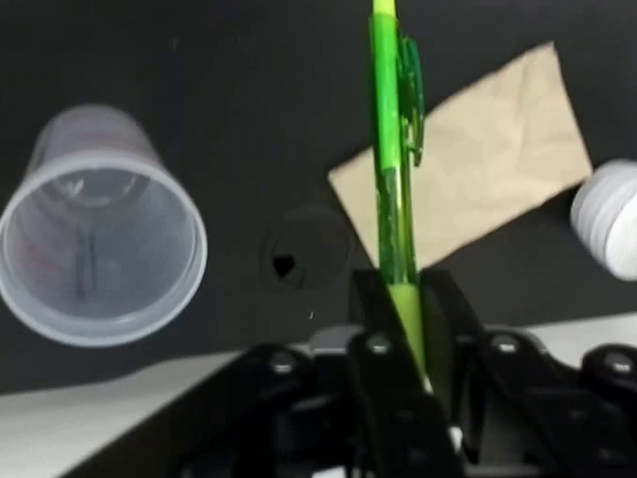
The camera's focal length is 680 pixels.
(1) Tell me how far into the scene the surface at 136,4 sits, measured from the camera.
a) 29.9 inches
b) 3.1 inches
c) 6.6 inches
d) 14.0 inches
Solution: d
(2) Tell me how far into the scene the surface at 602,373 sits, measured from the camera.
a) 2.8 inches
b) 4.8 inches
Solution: b
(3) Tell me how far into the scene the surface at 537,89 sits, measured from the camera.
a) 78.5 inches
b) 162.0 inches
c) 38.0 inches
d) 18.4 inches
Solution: d
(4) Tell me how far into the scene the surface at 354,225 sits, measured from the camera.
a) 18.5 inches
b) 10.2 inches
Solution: a
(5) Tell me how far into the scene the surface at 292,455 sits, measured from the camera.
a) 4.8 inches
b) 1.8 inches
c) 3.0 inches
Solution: a
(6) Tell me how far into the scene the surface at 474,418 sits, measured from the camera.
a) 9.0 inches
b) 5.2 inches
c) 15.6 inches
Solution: b
